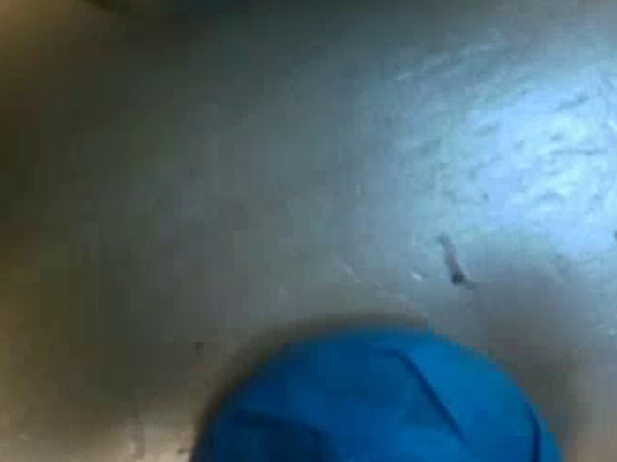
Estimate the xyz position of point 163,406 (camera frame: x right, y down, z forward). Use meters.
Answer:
(-0.020, 0.024, 0.152)

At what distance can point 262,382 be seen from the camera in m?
0.142

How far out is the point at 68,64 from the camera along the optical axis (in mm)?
145

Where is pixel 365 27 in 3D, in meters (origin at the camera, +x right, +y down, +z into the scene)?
(0.007, -0.026, 0.146)

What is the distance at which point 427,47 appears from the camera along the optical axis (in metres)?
0.147

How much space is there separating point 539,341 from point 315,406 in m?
0.036

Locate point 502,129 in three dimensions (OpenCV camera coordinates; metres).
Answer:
(0.025, -0.013, 0.149)

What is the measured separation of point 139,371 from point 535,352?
5.3 cm

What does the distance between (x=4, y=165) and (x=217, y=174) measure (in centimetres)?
2.7

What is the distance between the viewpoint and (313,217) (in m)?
0.149

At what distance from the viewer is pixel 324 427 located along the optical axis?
0.431 feet

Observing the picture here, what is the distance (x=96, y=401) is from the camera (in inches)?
5.95

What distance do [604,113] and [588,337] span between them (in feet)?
0.098

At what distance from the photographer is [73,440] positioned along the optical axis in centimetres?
15.2

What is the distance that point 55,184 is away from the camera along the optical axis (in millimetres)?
147

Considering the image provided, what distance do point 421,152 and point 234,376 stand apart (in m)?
0.039

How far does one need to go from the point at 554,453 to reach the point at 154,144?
0.065 meters

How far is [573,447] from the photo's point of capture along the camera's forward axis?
15.5 centimetres
